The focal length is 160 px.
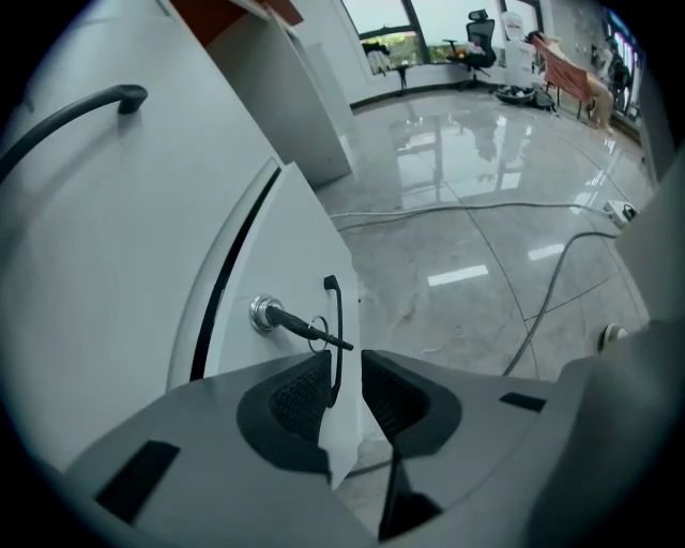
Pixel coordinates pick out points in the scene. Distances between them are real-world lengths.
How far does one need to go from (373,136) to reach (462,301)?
40.75 inches

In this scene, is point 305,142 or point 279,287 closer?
point 279,287

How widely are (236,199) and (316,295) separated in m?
0.096

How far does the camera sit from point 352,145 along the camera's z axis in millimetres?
828

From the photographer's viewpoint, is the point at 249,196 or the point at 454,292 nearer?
the point at 249,196

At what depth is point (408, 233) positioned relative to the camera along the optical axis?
0.369 meters

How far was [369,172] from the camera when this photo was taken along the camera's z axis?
1.889ft

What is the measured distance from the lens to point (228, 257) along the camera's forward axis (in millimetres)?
86

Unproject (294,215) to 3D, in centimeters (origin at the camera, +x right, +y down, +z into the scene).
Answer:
(-4.3, -5.0, 13.6)

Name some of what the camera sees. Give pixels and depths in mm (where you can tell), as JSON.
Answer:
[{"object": "key", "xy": [294, 322]}, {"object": "office chair", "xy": [482, 27]}, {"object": "bottom drawer", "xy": [305, 226], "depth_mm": 146}]

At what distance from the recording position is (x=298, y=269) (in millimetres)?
127

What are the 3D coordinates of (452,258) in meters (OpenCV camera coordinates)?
(0.222, -0.027, 0.297)

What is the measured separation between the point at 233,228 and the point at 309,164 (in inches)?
25.99

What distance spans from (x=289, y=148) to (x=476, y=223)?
2.229 feet

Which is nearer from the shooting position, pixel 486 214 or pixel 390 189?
pixel 486 214

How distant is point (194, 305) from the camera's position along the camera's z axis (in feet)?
0.191

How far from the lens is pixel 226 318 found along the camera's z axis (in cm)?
7.8

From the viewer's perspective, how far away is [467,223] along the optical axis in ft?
1.047
